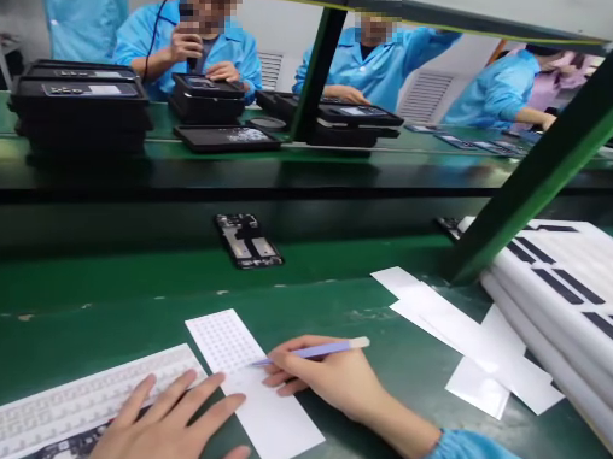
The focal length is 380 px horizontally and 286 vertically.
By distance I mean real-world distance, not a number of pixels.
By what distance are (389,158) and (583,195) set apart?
4.529 ft

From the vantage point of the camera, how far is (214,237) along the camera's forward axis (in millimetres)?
601

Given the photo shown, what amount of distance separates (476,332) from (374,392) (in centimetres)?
24.0

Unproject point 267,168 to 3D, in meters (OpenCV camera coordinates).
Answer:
(-0.117, -0.234, 1.099)

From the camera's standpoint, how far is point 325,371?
13.45 inches

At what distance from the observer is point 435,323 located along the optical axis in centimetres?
51.8

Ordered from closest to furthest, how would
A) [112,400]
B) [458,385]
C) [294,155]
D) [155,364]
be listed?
1. [112,400]
2. [155,364]
3. [458,385]
4. [294,155]

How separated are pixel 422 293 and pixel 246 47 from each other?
123.3cm

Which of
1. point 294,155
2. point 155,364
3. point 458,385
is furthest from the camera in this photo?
point 294,155

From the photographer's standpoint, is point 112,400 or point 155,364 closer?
point 112,400

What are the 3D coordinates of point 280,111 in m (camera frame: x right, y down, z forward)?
(-0.082, -0.465, 1.130)

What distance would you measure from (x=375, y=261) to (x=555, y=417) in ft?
1.04

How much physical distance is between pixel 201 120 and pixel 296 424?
93.7cm

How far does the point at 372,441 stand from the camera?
351 mm

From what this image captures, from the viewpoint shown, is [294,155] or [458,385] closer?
[458,385]

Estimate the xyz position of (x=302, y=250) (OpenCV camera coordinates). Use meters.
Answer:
(-0.010, 0.045, 0.627)

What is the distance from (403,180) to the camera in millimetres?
1413

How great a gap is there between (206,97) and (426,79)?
2.44m

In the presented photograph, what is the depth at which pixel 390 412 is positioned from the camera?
330mm

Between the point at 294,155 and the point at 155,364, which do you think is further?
the point at 294,155

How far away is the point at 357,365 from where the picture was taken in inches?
14.11

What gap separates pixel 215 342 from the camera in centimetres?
40.9

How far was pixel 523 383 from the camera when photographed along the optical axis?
0.46 meters
